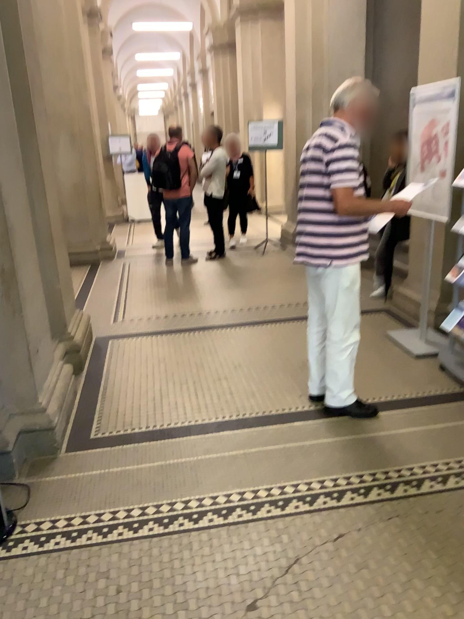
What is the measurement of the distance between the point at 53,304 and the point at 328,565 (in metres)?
2.36

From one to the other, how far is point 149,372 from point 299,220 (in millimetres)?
1610

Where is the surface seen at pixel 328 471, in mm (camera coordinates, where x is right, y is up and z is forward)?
(454, -777, 2438)

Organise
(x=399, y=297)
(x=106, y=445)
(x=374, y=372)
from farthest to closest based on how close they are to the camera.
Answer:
(x=399, y=297) → (x=374, y=372) → (x=106, y=445)

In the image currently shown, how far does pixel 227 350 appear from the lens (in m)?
3.93

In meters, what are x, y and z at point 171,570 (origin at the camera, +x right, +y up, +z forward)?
(-0.23, -0.98, 1.91)

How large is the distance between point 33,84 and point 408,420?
3.15 meters

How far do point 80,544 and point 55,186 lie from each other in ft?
8.34

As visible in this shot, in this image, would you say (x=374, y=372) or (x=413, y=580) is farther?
(x=374, y=372)

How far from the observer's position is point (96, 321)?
4.66 metres

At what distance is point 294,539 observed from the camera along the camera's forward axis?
80.0 inches

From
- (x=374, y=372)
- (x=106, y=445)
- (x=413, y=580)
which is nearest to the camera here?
(x=413, y=580)

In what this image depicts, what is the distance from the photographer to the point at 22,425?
260 cm

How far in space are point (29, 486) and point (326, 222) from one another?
6.33 feet

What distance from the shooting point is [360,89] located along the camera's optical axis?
8.71ft

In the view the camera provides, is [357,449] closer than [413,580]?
No

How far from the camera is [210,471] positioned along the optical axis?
2484mm

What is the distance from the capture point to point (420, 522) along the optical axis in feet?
6.85

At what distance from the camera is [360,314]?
4.49 metres

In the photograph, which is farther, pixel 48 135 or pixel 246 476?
pixel 48 135

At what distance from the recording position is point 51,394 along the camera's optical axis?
2.83 m

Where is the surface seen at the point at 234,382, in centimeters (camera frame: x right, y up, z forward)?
(1, -49, 341)

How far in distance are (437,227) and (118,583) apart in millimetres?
2950
